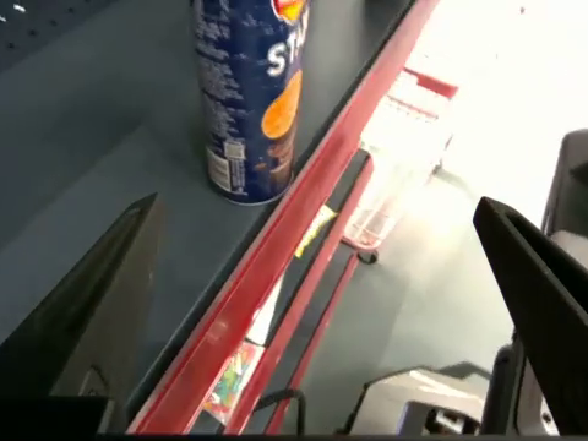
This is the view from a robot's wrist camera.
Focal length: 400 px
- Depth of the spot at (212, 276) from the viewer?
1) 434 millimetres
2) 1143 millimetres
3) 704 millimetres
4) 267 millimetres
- 4) 267 millimetres
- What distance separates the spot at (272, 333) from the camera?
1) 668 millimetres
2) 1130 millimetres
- 1) 668 millimetres
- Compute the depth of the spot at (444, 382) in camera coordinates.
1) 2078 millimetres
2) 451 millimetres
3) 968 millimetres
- 3) 968 millimetres
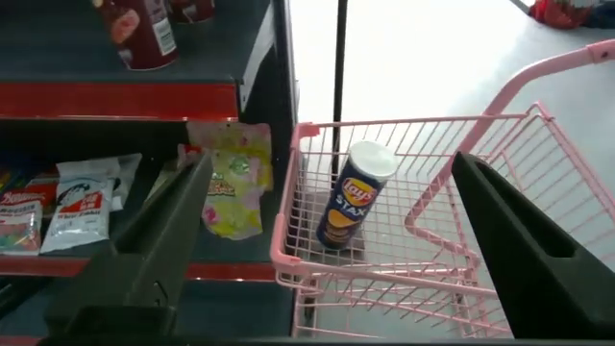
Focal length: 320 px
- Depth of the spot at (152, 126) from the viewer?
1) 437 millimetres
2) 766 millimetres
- 2) 766 millimetres
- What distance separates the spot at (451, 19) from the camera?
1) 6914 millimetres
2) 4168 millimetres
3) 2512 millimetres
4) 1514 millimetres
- 3) 2512 millimetres
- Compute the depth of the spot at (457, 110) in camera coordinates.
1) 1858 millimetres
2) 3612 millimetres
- 1) 1858 millimetres
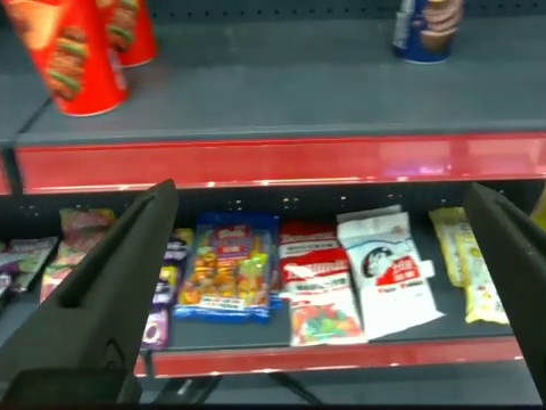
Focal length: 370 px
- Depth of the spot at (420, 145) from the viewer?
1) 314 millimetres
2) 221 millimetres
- 1) 314 millimetres
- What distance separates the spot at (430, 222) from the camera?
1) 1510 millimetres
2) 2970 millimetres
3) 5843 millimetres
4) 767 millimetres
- 4) 767 millimetres
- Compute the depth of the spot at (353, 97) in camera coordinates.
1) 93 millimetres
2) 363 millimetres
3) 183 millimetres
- 2) 363 millimetres
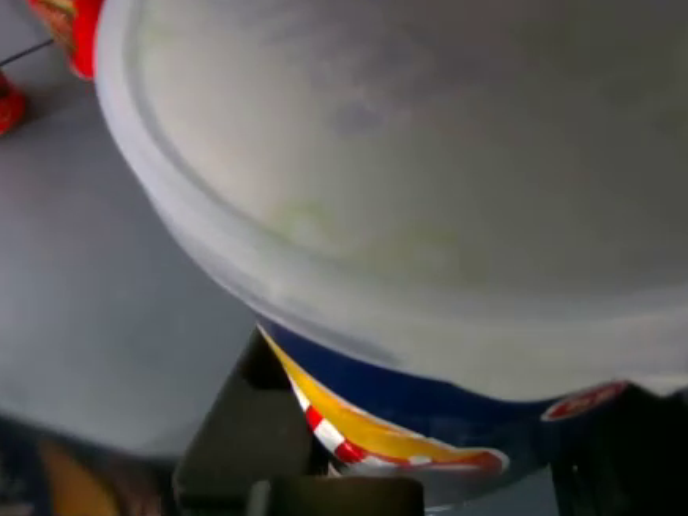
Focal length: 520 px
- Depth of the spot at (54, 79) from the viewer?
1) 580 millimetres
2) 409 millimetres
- 2) 409 millimetres
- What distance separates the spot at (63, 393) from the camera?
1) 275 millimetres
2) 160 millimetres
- 1) 275 millimetres
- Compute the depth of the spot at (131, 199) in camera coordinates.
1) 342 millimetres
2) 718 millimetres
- 1) 342 millimetres
